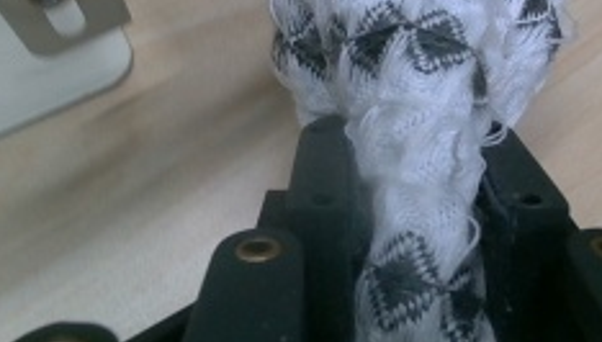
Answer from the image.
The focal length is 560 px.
Input: How far away does the point at [328, 55] sit from the point where this was shot? Use cm. Round it. Number only.
Output: 9
Input: How far apart, point to point, are the point at [515, 47] and the point at [70, 158]? Use cm. Round it. Number only.
Output: 11
Input: please estimate depth for the point at [335, 240]
Use cm. Round it. Number only.
Output: 7
